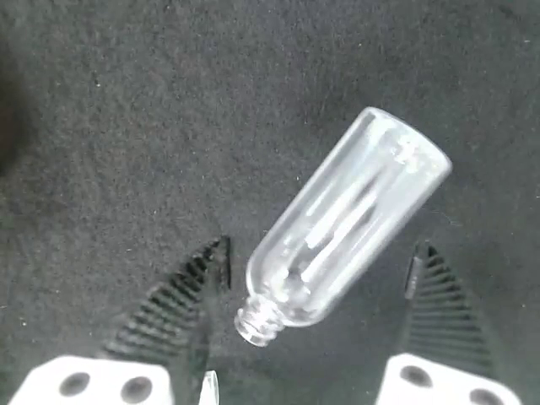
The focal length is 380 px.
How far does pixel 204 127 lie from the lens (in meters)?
0.174

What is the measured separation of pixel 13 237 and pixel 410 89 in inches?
7.82

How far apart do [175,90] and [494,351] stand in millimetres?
149

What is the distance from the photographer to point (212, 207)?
0.597 ft

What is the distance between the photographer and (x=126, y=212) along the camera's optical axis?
0.600ft

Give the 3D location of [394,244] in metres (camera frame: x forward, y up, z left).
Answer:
(0.185, -0.022, -0.062)

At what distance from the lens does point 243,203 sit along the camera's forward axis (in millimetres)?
181

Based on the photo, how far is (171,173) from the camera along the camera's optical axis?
17.8 centimetres

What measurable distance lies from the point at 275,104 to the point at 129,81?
2.56 inches

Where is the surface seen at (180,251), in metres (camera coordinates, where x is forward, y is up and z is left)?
(0.187, -0.026, 0.041)

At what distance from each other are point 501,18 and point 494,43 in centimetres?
1.0

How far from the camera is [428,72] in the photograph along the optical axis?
0.167m

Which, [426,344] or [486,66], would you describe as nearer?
[426,344]

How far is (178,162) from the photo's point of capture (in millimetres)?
177

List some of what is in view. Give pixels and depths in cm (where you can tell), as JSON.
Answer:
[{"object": "tabletop", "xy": [126, 102], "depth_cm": 17.2}, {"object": "uncapped bottle", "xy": [345, 229]}]

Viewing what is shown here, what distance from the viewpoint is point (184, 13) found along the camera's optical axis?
0.163 meters
